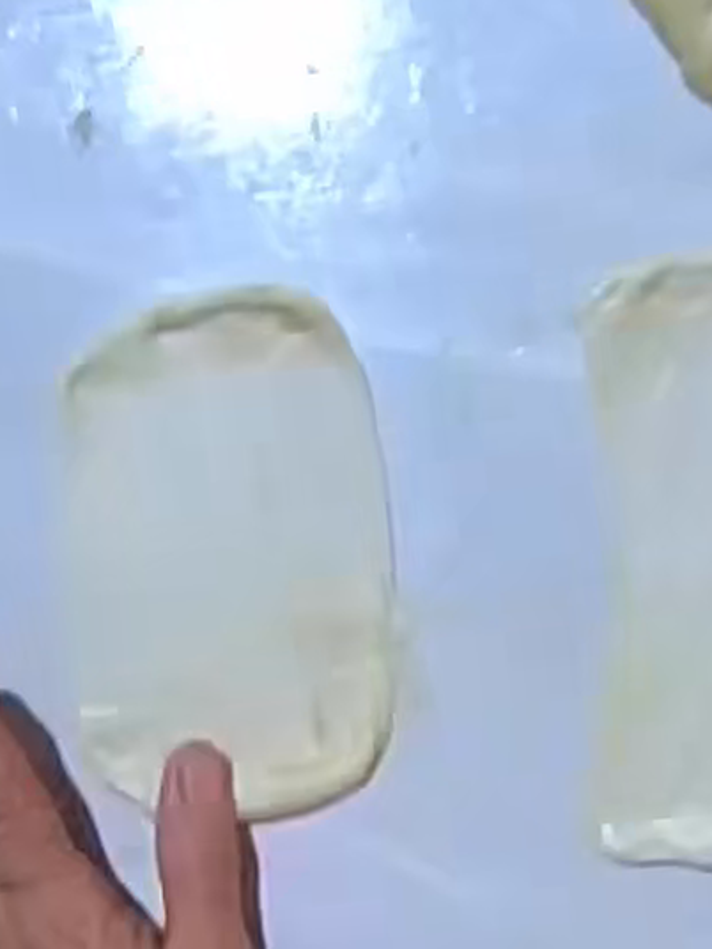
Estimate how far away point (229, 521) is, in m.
0.368
